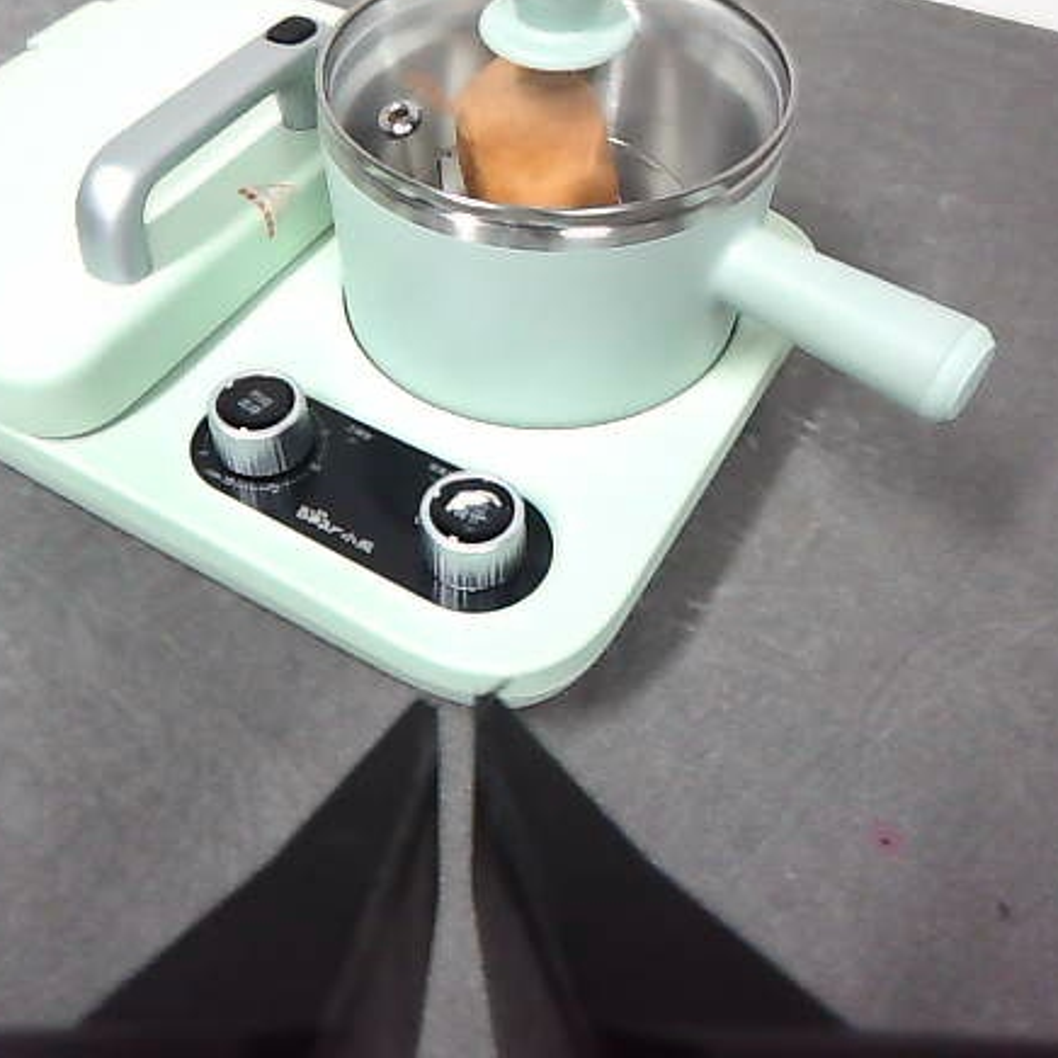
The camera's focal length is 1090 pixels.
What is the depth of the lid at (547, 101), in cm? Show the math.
Real span ~ 15.2 cm
Edges: (348, 176), (761, 21)
Apparent span = sqrt((761 - 348)**2 + (176 - 21)**2) = 441 px
Depth = focal length * real span / apparent span = 1090 * 15.2 / 441 = 37.6 cm
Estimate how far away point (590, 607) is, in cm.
33.6
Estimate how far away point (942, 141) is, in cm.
57.8
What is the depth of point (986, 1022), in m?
0.310
